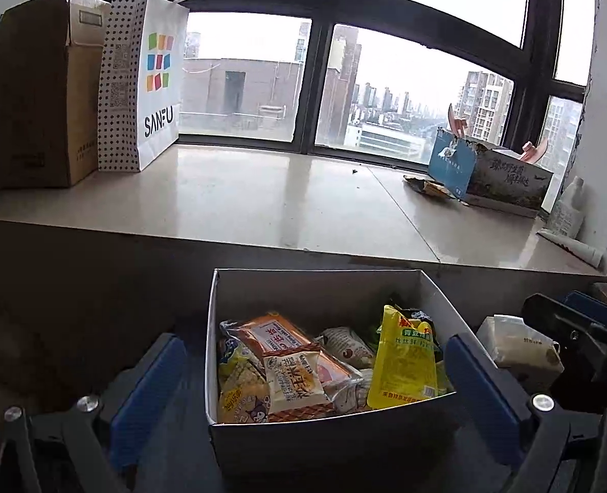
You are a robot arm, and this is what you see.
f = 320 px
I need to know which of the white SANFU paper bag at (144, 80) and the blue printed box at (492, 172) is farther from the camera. Probably the blue printed box.
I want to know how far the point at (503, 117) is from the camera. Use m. Maybe 0.881 m.
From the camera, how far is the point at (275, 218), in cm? Close to 49.1 cm.
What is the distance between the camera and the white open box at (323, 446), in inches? The depth is 9.6 in.
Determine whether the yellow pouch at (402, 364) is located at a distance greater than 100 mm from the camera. yes
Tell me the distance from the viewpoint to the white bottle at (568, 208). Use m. It's roughly 0.608 m from the lens.
